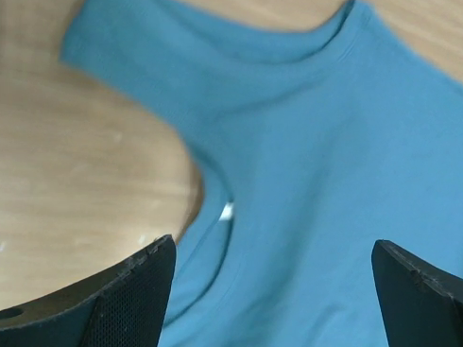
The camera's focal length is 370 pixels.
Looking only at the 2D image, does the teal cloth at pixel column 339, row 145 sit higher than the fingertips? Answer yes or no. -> Yes.
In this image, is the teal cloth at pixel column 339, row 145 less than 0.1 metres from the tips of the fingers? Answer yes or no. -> No.
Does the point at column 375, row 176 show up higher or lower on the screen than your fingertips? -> Higher.
